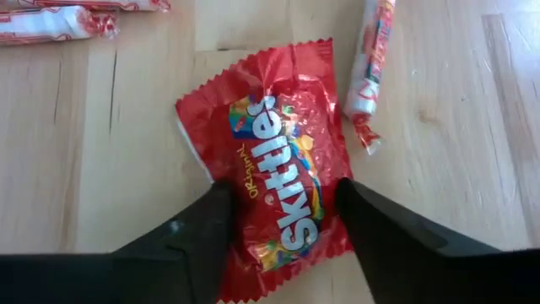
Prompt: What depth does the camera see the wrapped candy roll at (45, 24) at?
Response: 0.105 metres.

